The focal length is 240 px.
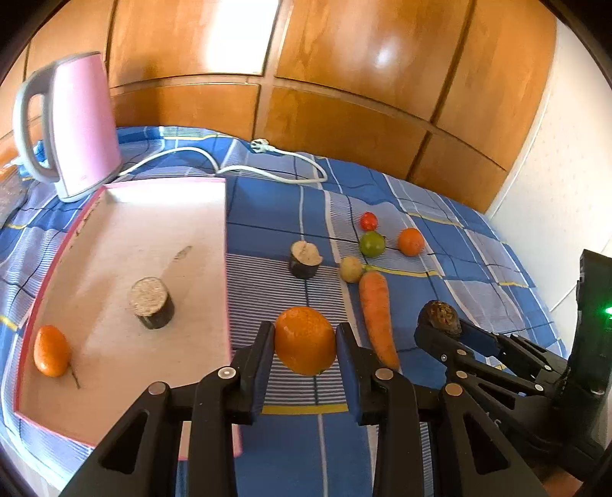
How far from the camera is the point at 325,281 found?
245 mm

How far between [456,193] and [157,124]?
2.646ft

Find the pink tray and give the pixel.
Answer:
[225, 268]

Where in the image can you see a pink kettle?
[81, 125]

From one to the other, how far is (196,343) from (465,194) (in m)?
0.76

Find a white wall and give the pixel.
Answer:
[567, 191]

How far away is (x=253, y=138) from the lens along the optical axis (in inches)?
17.47

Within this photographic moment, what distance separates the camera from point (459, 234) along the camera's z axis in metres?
0.41

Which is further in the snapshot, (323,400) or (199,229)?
(199,229)

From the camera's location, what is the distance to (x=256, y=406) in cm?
7.1

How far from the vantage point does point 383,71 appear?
33.9cm

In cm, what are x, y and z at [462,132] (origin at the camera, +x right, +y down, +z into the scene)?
(40.8, -34.5, 42.7)

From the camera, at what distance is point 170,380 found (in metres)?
0.13

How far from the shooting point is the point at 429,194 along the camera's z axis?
50.6 centimetres

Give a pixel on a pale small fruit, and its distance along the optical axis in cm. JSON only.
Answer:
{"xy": [351, 268], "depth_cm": 24.1}

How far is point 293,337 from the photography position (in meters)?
0.11

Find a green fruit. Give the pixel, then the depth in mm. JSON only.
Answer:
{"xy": [371, 243], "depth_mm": 275}

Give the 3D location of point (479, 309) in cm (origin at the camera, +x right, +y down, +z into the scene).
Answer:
(24.7, 6.1, 26.1)

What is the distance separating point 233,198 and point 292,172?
0.13 meters

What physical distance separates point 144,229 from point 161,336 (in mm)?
141

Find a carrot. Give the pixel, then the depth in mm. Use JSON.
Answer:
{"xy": [376, 312], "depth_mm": 204}

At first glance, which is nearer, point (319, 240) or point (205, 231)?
point (205, 231)

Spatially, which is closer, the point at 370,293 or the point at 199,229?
the point at 370,293
